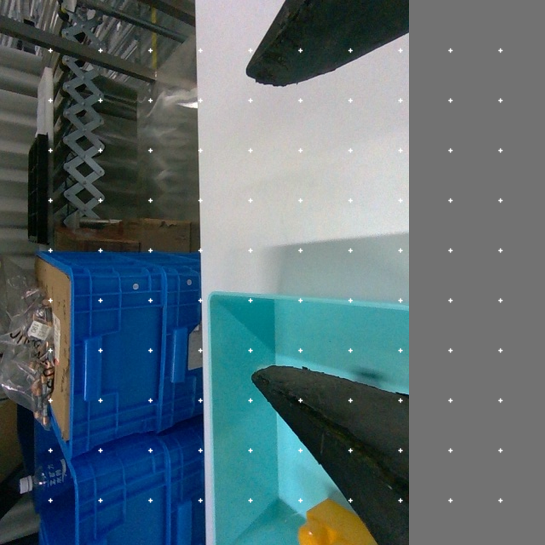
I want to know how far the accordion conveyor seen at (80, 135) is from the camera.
140.7 cm
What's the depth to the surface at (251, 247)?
48.6 cm
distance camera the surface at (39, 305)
74.6 cm
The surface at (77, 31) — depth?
141.2 cm
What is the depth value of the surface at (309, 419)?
7.4 cm
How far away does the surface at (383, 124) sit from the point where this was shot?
32.7 cm
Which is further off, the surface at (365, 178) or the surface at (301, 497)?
The surface at (301, 497)
